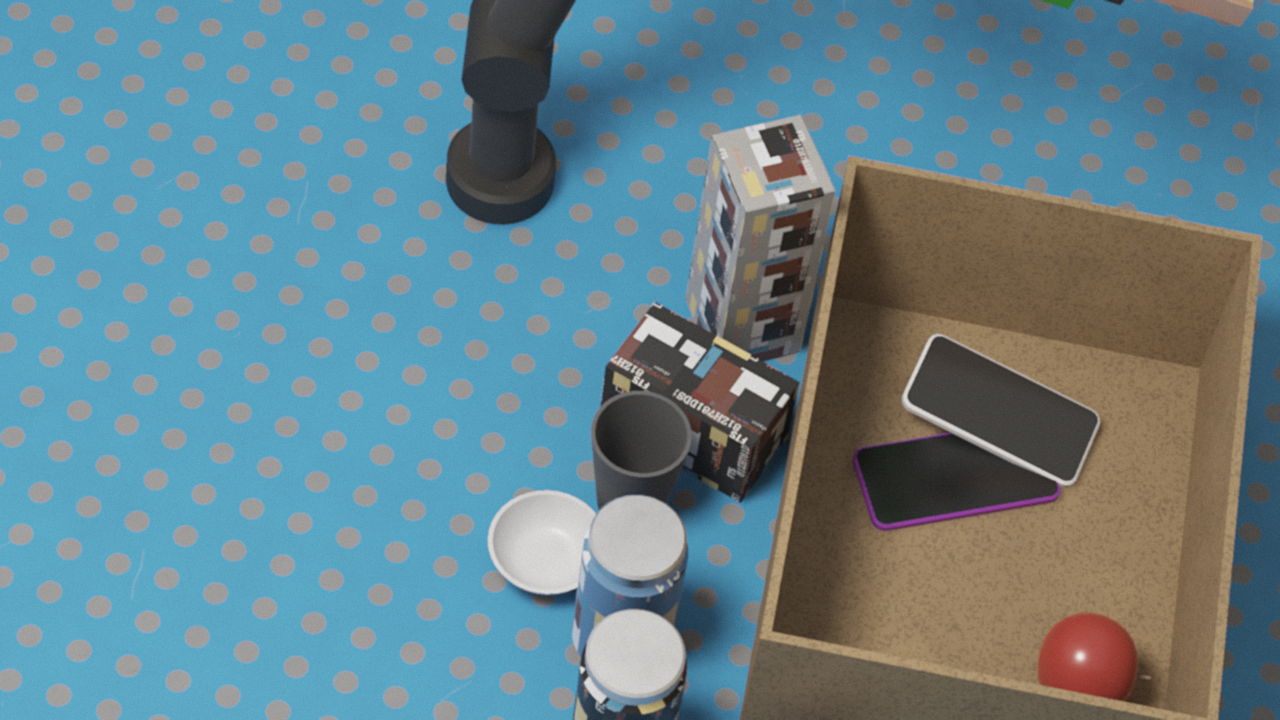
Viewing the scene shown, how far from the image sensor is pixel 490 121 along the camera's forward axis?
237.4 cm

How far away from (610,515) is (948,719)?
26.2cm

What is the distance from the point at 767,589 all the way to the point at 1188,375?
450 millimetres

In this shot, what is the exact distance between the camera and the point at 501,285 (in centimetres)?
242.3

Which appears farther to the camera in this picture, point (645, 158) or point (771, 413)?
point (645, 158)

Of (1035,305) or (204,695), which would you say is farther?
(1035,305)

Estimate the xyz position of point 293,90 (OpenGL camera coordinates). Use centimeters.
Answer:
(-27.0, 21.0, -250.8)

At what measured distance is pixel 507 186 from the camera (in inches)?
95.70

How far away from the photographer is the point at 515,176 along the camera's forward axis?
7.976ft

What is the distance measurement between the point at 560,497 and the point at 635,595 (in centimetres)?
17.1

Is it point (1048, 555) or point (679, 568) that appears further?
point (1048, 555)

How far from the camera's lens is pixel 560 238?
2.451 meters

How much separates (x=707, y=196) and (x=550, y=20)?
16.9 cm

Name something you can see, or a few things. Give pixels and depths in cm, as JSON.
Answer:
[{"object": "jar", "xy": [631, 669], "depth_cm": 209.5}, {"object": "phone", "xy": [943, 482], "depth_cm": 234.6}]

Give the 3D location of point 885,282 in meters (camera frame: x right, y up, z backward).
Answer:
(0.184, 0.058, -2.411)

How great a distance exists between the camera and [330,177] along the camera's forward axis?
8.088ft

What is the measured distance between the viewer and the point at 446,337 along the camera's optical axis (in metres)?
2.394

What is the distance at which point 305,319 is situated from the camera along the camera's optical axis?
2.393 m
